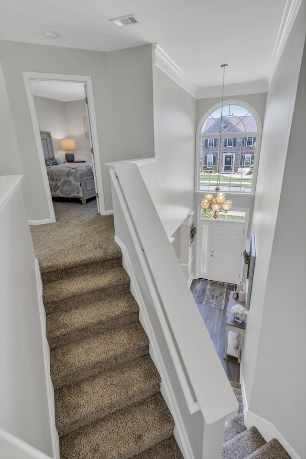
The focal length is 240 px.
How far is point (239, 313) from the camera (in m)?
4.066
